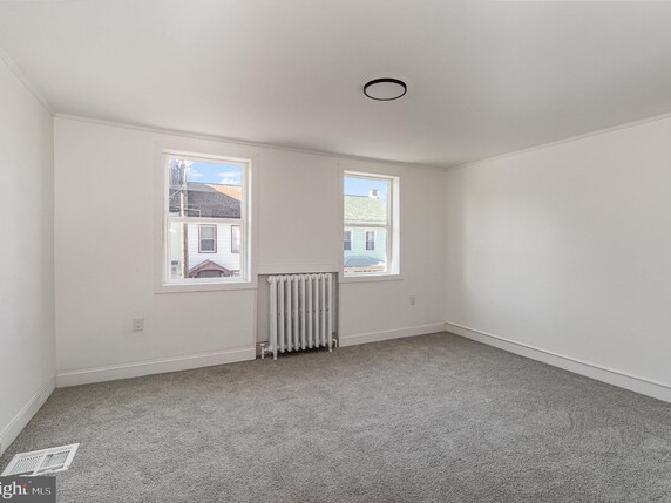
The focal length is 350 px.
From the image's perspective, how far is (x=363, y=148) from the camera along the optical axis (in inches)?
155

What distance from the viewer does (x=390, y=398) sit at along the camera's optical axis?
283 cm

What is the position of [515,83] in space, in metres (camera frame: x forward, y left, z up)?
(2.30, -1.21, 1.12)

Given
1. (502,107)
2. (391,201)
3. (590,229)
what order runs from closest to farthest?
(502,107)
(590,229)
(391,201)

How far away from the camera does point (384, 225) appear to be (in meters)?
4.73

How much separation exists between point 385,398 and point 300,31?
102 inches

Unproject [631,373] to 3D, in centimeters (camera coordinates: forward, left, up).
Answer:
(292, -256, -106)

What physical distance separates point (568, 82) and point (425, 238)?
110 inches

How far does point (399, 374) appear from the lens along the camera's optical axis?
334 centimetres

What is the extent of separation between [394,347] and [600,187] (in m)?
2.69

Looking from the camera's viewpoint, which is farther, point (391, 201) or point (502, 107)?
point (391, 201)

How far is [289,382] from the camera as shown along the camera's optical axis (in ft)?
10.4

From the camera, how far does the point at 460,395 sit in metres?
2.85

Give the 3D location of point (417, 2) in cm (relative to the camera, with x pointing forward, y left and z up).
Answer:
(154, -37, 111)

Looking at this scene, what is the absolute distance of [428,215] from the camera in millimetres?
4890

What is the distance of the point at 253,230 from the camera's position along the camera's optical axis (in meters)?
3.84

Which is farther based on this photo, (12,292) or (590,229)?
(590,229)

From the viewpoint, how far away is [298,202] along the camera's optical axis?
4.07 m

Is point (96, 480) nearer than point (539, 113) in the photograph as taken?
Yes

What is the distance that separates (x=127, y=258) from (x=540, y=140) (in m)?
4.19

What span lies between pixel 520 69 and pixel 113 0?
2.19m

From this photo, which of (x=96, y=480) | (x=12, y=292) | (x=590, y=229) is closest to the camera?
(x=96, y=480)

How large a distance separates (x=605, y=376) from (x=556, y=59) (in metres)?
2.78
